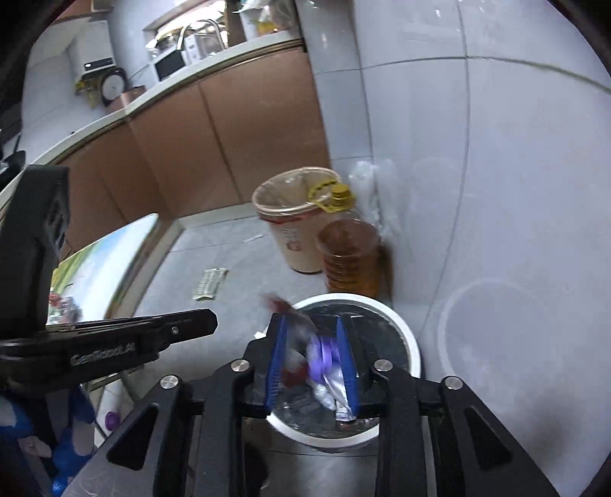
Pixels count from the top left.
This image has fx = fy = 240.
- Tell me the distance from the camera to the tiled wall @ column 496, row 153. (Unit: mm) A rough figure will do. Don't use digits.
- ninety-nine millimetres
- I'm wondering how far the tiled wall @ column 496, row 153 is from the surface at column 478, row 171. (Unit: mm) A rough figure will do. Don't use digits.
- twenty-nine millimetres
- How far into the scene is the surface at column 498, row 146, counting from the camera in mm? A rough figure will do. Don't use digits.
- ninety-four millimetres
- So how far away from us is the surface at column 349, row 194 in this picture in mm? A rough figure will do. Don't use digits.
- four hundred seventy-seven millimetres
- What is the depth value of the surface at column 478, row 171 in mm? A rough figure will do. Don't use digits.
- one hundred twenty-seven millimetres
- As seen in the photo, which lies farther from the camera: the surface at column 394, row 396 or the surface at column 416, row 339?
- the surface at column 416, row 339
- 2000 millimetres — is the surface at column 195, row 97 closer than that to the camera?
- yes
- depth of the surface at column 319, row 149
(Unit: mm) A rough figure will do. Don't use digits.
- eight hundred eighty-two millimetres
